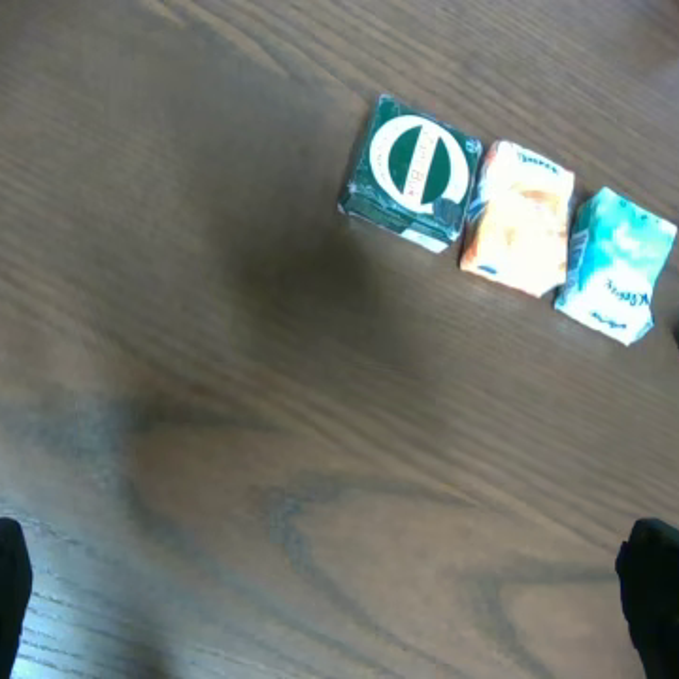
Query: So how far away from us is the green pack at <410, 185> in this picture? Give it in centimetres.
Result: Somewhere near 30.8 centimetres.
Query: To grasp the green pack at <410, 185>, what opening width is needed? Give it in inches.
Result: The green pack at <410, 185>: about 2.5 inches.
